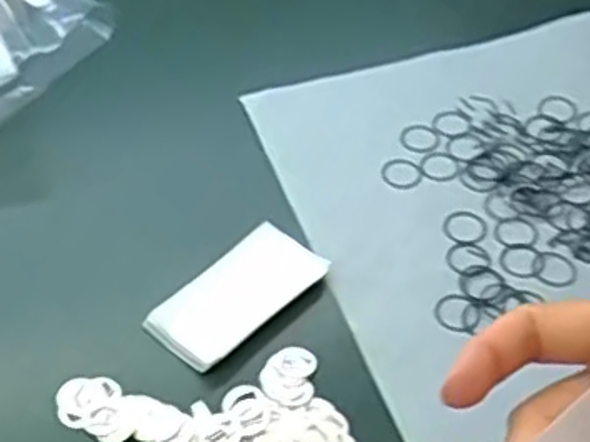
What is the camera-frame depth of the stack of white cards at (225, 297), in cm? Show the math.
Edge pixels: (168, 350), (301, 244)
Real size across the line of sight ≈ 8.0 cm
Size in pixels = sqrt((301 - 168)^2 + (350 - 244)^2) = 170 px
Focal length ≈ 930 px
Distance from the camera = focal length * real size / size in pixels = 930 * 8.0 / 170 = 43.8 cm
